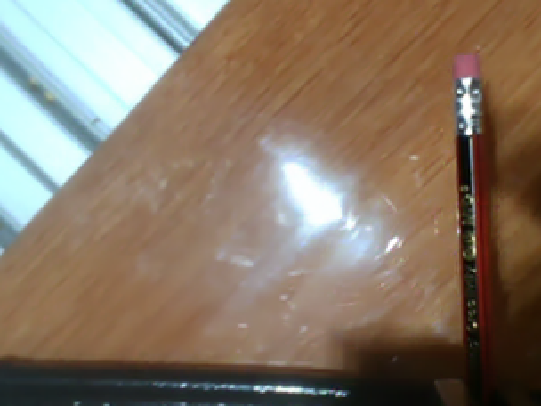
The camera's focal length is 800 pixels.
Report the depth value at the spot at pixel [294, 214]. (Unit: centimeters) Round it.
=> 27 centimeters
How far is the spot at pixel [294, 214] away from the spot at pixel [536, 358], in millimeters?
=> 92 millimeters
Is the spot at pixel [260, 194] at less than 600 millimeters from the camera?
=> Yes
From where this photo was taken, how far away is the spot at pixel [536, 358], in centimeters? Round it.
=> 26 centimeters
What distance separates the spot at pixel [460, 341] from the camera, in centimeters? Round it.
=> 26 centimeters
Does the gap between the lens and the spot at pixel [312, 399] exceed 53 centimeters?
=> No
